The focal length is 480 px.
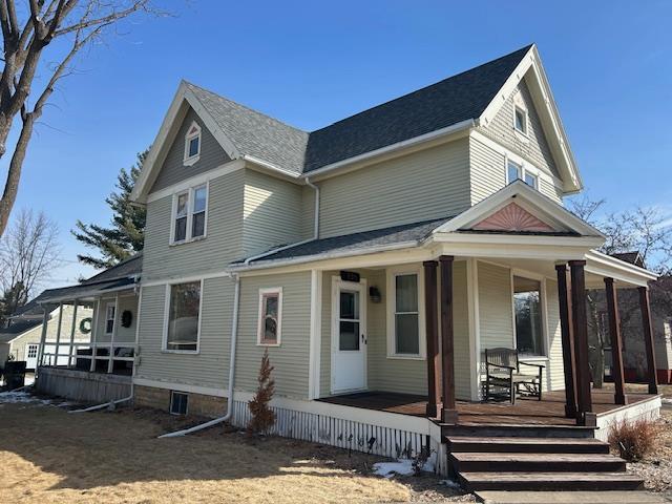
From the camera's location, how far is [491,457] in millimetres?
6363

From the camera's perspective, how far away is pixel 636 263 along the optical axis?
16.4 meters

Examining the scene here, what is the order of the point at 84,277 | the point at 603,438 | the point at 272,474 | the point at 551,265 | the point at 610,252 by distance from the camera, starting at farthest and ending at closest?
the point at 84,277, the point at 610,252, the point at 551,265, the point at 603,438, the point at 272,474

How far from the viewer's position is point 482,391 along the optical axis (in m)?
9.16

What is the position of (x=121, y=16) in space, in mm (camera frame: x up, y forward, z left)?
(4591, 9281, 4182)

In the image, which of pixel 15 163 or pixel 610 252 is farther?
pixel 610 252

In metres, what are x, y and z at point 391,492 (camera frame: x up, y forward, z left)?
(-3.01, 5.96, -0.69)

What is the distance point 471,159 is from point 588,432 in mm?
5558

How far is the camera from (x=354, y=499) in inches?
225

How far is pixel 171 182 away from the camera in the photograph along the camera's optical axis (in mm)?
14047

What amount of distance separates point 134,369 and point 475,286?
9.97m

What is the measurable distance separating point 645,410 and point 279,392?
7853mm

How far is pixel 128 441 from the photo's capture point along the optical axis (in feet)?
29.5

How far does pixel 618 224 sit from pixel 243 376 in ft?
64.0

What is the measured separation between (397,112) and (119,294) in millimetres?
10818

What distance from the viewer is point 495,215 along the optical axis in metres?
7.75

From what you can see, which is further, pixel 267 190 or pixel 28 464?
pixel 267 190

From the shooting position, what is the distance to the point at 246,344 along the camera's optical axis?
1070 centimetres

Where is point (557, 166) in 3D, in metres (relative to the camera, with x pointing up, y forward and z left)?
(2.45, 13.65, -6.33)

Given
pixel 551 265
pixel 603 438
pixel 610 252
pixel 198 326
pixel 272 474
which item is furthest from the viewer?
pixel 610 252

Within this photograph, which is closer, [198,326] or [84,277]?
[198,326]

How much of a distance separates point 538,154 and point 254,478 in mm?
10724

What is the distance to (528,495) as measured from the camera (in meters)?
5.72
